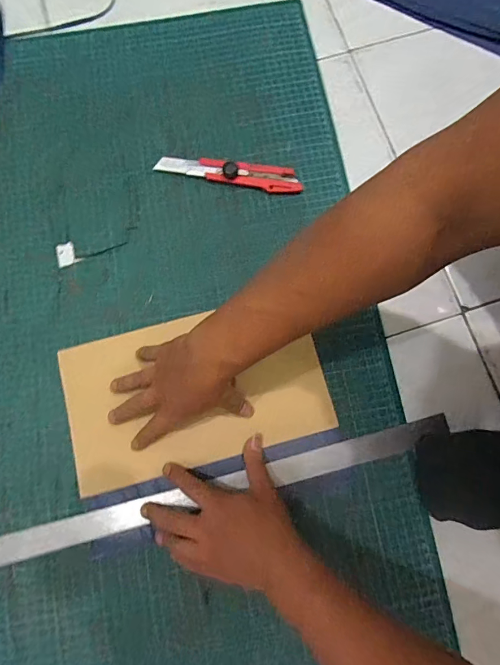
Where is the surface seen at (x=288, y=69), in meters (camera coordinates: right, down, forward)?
(0.054, -0.368, 0.568)

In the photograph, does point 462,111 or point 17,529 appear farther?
point 462,111

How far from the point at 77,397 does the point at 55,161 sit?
1.022ft

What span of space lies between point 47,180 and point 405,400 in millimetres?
530

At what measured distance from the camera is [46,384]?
50.2cm

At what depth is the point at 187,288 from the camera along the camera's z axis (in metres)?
0.525

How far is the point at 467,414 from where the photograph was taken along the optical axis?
49.5cm

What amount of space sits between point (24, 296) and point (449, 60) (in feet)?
2.196

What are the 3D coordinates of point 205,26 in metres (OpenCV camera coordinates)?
(-0.063, -0.436, 0.574)

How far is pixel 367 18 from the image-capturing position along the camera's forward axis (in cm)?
59.3

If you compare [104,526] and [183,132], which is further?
[183,132]

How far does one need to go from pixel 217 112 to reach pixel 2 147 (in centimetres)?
28.9

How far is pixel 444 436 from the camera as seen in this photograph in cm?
48.8

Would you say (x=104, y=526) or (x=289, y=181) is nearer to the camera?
(x=104, y=526)

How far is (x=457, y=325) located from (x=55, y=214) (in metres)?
0.525

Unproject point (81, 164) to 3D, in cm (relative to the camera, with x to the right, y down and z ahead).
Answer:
(-22.2, -22.3, 54.3)

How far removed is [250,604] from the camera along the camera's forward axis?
47.1 cm

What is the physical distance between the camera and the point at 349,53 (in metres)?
0.578

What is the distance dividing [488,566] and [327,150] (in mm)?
534

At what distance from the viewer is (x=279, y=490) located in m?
0.481

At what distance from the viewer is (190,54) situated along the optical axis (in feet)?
1.864
